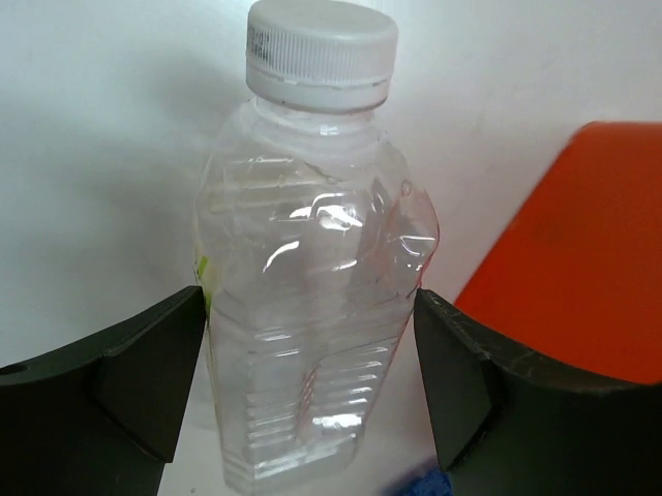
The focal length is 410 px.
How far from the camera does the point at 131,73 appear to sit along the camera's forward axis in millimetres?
191

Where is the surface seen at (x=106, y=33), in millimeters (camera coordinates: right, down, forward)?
(-98, -99, 182)

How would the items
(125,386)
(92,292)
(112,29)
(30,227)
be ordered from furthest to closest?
1. (92,292)
2. (30,227)
3. (112,29)
4. (125,386)

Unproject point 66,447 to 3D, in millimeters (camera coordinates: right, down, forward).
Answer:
(-45, 34, 70)

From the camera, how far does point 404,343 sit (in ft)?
1.001

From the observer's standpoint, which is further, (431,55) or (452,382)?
(431,55)

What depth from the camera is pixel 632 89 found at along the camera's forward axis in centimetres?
28.0

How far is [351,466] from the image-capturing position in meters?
0.341

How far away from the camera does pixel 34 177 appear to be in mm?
195

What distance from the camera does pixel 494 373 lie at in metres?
0.077

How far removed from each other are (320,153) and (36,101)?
13.3 centimetres

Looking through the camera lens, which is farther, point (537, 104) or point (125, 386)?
point (537, 104)

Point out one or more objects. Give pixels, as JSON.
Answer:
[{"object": "clear unlabelled bottle", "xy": [310, 310]}]

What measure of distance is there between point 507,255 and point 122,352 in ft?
0.843

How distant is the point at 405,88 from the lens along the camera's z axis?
0.233 m

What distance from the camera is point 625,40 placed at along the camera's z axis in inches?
10.39

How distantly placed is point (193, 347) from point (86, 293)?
0.410ft

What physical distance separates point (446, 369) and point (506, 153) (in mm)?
209
